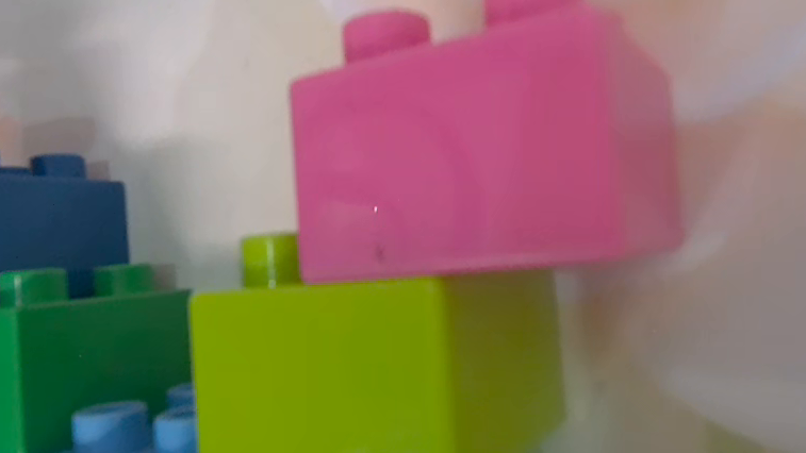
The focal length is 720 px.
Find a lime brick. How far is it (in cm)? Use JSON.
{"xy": [381, 390], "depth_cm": 6.9}
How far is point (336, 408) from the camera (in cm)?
7.1
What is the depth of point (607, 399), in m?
0.088
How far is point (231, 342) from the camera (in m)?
0.077
